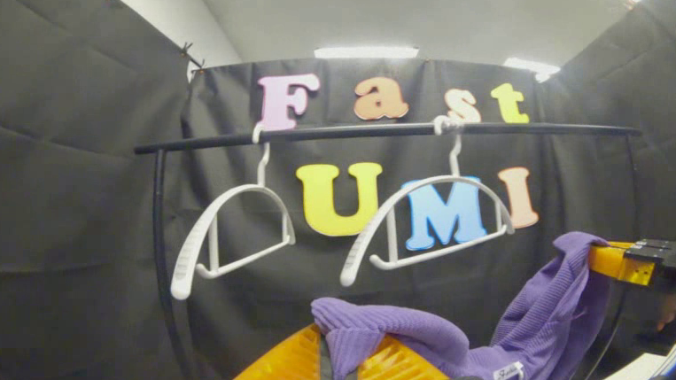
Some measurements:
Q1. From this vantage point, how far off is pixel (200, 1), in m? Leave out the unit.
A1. 1.569

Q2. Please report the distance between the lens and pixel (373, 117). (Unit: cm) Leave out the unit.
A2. 115.1

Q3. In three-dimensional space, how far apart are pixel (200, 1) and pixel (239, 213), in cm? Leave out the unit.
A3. 199.8

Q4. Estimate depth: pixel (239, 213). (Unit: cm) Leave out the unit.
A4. 102.0

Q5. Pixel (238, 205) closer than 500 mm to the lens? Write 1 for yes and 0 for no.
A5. 0

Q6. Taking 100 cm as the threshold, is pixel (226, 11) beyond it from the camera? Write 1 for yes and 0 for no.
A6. 1

